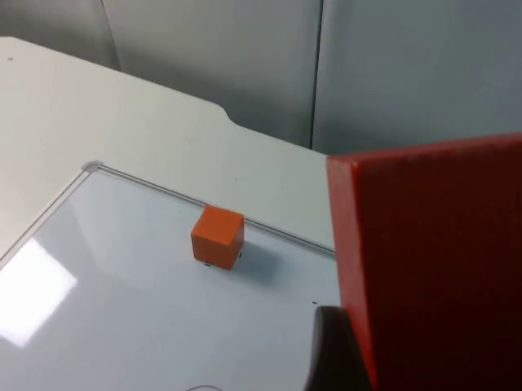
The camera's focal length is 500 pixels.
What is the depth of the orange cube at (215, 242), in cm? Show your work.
Actual span ≈ 6.9 cm
Endpoints: (209, 263), (225, 210)
Span in the image = √((225 − 209)² + (263 − 210)²) = 55 px
Depth = focal length × actual span ÷ span in the image = 500 × 6.9 ÷ 55 = 62.7 cm
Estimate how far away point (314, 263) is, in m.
0.609
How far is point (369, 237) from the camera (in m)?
0.090
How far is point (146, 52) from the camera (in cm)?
86.4
